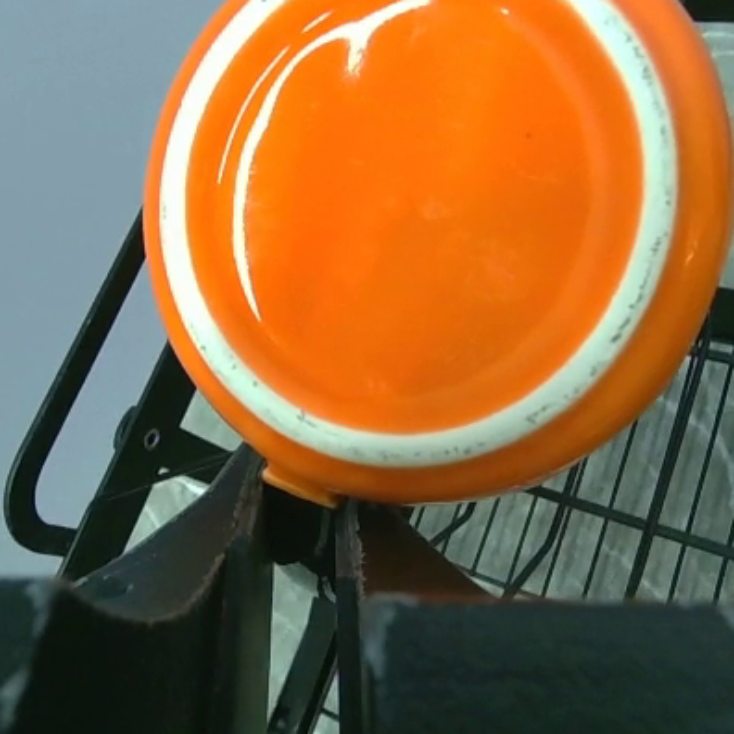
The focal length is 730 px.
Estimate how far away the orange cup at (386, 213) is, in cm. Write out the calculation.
Physical span ≈ 8.0 cm
Opposite edges: (143, 213), (733, 213)
Span in the image = 733 - 143 = 590 px
Depth = focal length × physical span / span in the image = 730 × 8.0 / 590 = 9.9 cm
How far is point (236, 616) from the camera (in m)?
0.079
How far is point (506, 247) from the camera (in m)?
0.095
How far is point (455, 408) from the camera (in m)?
0.094
